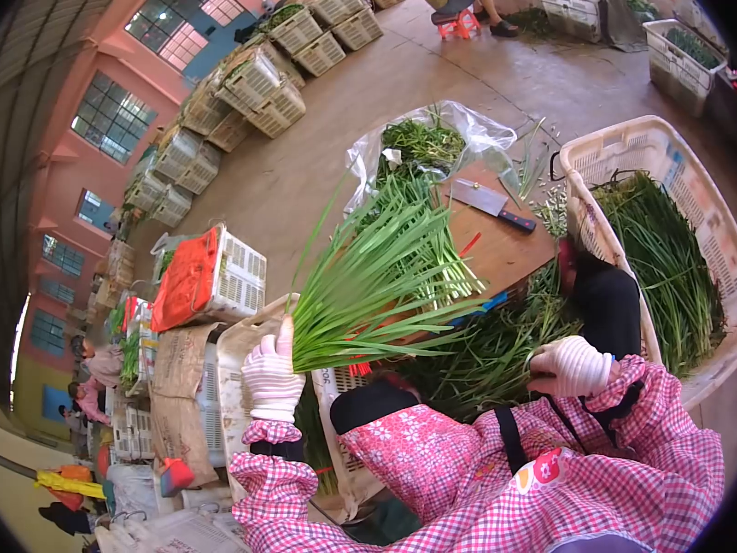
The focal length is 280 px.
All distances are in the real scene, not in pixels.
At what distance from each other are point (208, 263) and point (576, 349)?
1.312 meters

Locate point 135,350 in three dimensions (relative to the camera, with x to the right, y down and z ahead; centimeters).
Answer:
(-162.7, 53.9, 143.8)

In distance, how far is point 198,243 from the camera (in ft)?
4.269

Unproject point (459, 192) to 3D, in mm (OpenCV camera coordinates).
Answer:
(250, -228, 726)

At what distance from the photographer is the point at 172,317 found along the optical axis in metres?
1.180

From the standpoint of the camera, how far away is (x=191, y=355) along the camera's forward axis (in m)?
1.018

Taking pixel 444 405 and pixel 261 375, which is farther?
pixel 444 405

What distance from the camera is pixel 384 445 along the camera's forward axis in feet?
1.422

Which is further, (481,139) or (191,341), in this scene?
(191,341)

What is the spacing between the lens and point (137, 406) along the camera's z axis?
1788 mm

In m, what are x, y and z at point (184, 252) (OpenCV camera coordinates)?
(-1.039, -0.131, 1.361)

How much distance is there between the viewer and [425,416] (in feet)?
1.638

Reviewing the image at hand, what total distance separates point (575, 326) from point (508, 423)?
0.257 meters

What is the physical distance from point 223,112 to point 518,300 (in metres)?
3.000

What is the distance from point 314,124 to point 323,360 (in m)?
2.178

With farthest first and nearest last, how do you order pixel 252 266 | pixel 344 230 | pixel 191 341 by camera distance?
pixel 252 266
pixel 191 341
pixel 344 230

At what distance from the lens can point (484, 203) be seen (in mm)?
669

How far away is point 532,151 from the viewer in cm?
95.4

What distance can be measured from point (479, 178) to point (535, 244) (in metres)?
0.255

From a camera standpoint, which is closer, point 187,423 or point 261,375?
point 261,375

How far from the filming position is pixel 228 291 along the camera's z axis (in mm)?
1202

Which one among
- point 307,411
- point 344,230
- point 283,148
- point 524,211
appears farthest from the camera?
point 283,148

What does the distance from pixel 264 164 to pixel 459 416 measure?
2178mm
